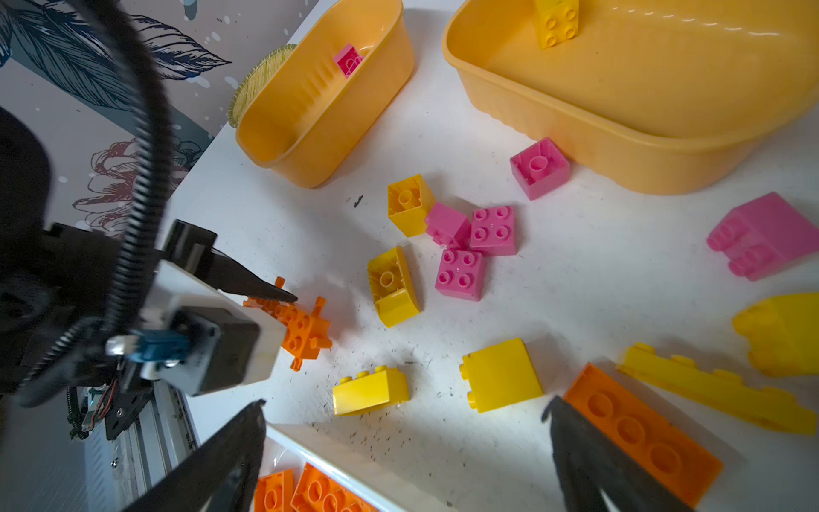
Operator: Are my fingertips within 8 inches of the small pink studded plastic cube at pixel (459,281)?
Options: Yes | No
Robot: Yes
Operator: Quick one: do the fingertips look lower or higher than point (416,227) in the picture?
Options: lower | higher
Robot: lower
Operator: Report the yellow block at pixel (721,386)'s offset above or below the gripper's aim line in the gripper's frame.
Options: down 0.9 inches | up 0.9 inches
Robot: down 0.9 inches
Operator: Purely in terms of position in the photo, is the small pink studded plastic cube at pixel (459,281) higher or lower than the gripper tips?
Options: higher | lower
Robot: higher
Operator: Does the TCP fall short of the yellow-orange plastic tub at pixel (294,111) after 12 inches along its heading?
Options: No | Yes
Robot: Yes
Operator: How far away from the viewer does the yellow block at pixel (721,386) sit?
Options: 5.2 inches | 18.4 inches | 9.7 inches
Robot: 5.2 inches
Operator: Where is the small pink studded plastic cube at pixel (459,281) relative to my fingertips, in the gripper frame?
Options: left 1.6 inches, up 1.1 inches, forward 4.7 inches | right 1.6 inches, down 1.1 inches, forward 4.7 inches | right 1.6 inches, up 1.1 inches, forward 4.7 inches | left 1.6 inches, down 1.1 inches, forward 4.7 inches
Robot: right 1.6 inches, down 1.1 inches, forward 4.7 inches
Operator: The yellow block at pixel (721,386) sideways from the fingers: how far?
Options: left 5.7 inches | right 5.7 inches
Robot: right 5.7 inches
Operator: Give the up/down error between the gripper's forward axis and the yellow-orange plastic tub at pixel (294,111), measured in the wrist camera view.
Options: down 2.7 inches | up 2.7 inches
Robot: up 2.7 inches
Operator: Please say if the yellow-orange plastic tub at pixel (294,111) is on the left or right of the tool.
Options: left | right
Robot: left
